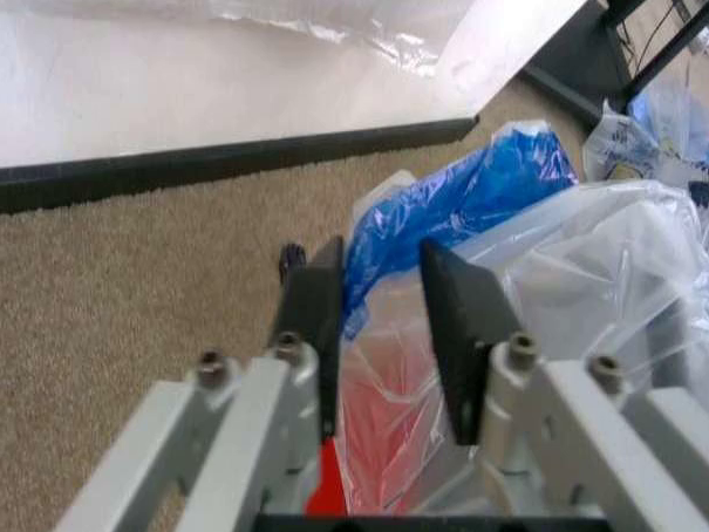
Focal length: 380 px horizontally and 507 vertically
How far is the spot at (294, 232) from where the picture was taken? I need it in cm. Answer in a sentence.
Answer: From the viewpoint of this photo, the spot at (294, 232) is 51.6 cm away.
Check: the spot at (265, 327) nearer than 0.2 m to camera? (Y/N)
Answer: N
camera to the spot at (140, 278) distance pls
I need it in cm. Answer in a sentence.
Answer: Seen from the camera, the spot at (140, 278) lies at a depth of 39.9 cm.
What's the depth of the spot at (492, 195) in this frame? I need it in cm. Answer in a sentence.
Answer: The spot at (492, 195) has a depth from the camera of 15.6 cm.
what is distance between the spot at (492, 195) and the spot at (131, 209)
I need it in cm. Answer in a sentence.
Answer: The Euclidean distance from the spot at (492, 195) to the spot at (131, 209) measures 39.3 cm.
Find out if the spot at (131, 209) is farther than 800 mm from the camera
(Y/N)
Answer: N
